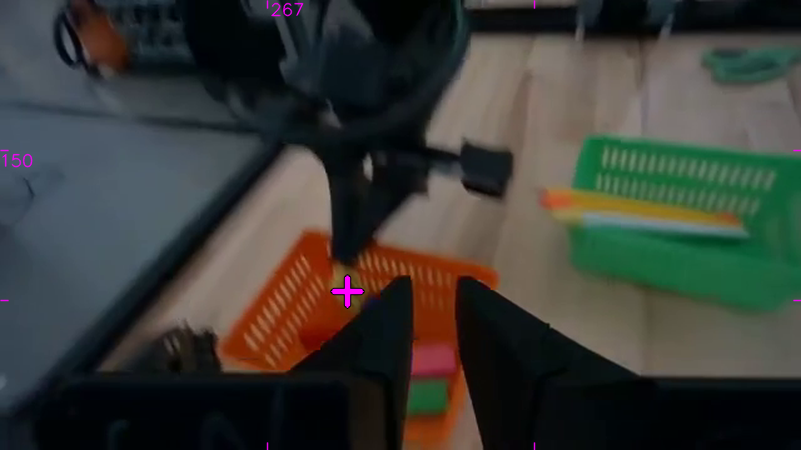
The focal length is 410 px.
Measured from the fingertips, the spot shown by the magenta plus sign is 20.6 cm away.
